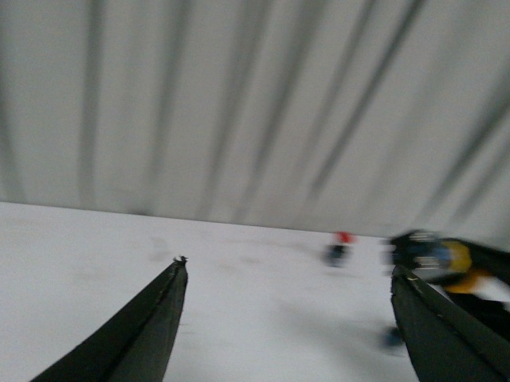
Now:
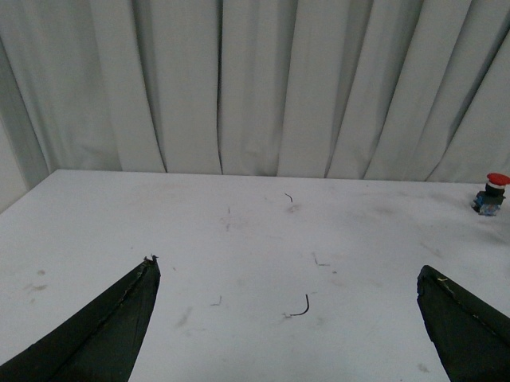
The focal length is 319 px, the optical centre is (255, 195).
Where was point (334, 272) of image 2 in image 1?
[187, 333]
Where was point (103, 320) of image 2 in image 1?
on the gripper
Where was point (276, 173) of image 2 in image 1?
[148, 212]
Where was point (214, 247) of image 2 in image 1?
[58, 304]
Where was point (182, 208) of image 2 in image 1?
[27, 252]
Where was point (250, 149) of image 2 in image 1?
[120, 187]
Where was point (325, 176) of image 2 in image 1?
[200, 218]
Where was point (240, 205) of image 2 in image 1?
[100, 250]
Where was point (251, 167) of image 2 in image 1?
[121, 205]
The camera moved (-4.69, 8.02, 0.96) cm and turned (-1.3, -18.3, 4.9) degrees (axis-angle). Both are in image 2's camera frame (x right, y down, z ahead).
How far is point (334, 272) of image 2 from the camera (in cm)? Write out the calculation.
Match in image 1: (187, 333)
Lens distortion: small
With the camera's turn undone = (187, 333) rotated by (1.3, 18.3, -4.9) degrees = (302, 324)
Disparity in y = 324 - 272 = 52 px
Pixels from centre = 324 - 195 = 129 px
Depth = (focal length · move down - pixels from centre · move ahead) / disparity = (319 · 8.02 - 129 · 0.96) / 52 = (2558.38 - 123.84) / 52 = 2434.54 / 52 = 46.8 cm
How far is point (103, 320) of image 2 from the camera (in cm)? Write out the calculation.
Match in image 1: it moves with the camera, so can't triangulate
Depth by eye ≈ 7.1 cm
